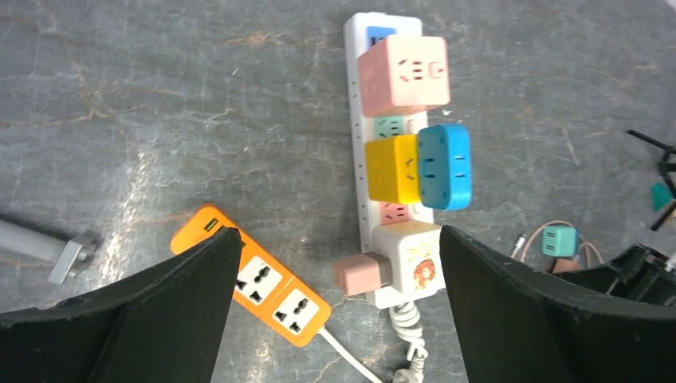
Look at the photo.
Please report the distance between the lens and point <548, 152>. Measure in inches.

19.2 inches.

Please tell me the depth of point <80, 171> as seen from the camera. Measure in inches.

10.9 inches.

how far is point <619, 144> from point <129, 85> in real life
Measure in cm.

67.8 centimetres.

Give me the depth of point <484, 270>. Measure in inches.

4.0 inches.

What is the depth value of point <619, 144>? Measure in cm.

55.0 centimetres.

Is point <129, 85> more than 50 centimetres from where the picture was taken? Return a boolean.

False

